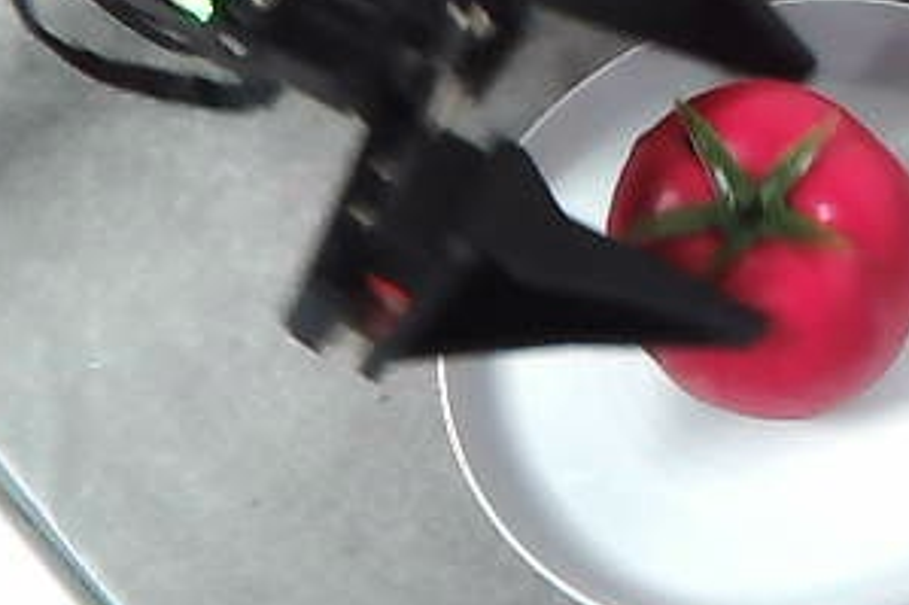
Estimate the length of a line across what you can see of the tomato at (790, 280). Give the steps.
Actual size ≈ 7.8 cm
Edges: (721, 87), (835, 405)
Size in pixels = √((835 - 721)² + (405 - 87)²) = 338 px
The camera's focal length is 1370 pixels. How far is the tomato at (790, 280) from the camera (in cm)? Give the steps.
Distance = focal length · actual size / size in pixels = 1370 · 7.8 / 338 = 31.6 cm
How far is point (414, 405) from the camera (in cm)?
40.2
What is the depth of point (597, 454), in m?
0.371
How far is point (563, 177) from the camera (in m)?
0.405
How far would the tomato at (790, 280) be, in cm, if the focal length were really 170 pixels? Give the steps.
Distance = focal length · actual size / size in pixels = 170 · 7.8 / 338 = 3.9 cm
